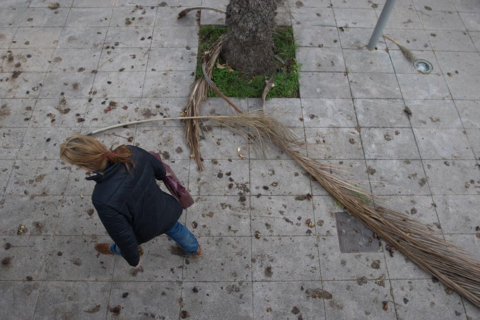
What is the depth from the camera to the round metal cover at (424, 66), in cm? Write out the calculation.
Edge pixels: (413, 62), (432, 70)
Actual size parallel to the image plane ≈ 30.2 cm
Size in the image = √((432 − 413)² + (70 − 62)²) = 21 px
Focal length ≈ 330 px
Distance from the camera = focal length × actual size ÷ size in the image = 330 × 30.2 ÷ 21 = 474.6 cm
